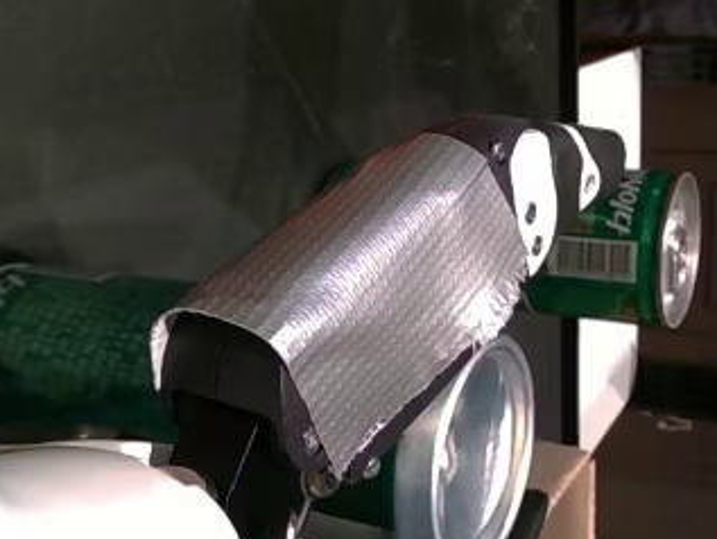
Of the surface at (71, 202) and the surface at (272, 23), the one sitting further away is the surface at (272, 23).
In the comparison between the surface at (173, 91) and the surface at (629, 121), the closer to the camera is the surface at (173, 91).
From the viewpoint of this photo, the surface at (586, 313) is 29.2 cm away.
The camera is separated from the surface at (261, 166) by 30.6 cm.
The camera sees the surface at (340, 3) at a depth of 34.2 cm.
